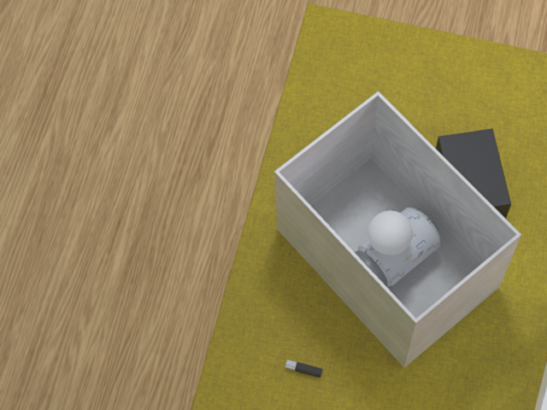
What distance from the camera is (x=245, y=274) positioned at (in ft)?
6.658

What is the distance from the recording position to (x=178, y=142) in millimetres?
3100

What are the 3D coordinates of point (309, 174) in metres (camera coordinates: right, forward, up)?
(0.055, 1.957, 0.046)

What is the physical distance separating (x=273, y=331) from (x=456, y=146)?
0.409 meters

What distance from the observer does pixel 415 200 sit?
2056 mm

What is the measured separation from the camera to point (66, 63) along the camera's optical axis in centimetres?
319.2

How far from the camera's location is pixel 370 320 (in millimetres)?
1950

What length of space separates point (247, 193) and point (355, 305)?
43.77 inches

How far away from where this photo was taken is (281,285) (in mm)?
2021

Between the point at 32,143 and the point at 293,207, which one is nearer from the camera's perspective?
the point at 293,207

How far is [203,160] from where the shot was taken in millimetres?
3080

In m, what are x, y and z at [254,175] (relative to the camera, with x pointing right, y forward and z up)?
(-0.046, 3.061, 0.070)

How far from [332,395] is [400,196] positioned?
347 mm

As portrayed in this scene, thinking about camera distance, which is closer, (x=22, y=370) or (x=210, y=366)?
(x=210, y=366)

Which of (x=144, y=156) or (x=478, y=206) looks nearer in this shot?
(x=478, y=206)

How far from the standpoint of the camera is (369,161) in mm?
2099

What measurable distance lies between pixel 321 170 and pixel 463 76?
344 millimetres

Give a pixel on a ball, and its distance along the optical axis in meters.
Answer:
(390,232), 1.895 meters
